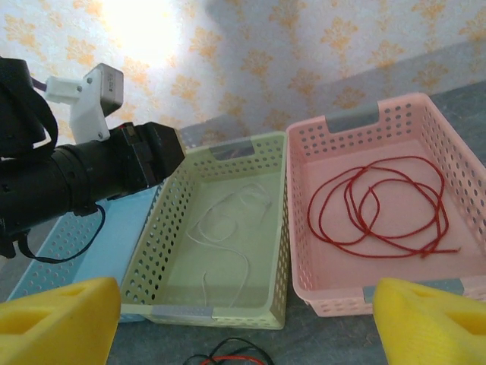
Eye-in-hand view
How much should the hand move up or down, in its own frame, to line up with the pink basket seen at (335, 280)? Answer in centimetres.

down by 20.2 centimeters

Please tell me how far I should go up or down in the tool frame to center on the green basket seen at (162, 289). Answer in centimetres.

down by 27.1 centimeters

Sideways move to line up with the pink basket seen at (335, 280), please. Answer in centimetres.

right by 11.1 centimeters

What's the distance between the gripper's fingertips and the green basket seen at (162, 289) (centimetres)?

39.6 centimeters

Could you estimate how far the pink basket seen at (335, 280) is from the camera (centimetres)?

36.9 centimeters

